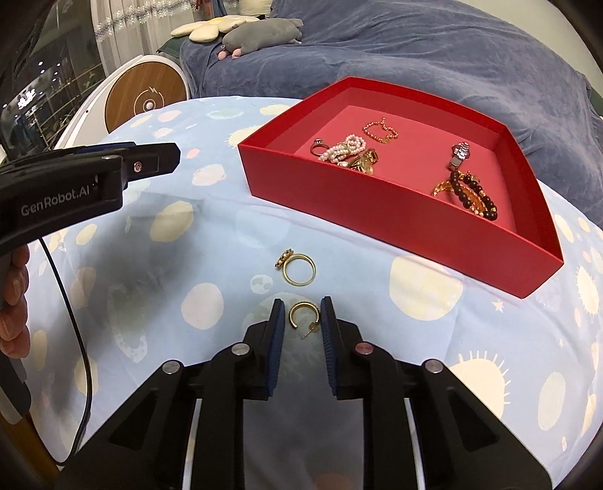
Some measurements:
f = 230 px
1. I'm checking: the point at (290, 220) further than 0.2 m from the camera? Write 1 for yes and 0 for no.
0
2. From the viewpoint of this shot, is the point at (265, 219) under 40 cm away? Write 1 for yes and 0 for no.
1
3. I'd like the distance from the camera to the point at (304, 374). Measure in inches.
4.2 in.
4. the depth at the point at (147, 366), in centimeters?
10.5 cm.
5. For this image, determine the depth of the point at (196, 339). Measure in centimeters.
11.8 cm.
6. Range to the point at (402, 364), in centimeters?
7.3 cm.
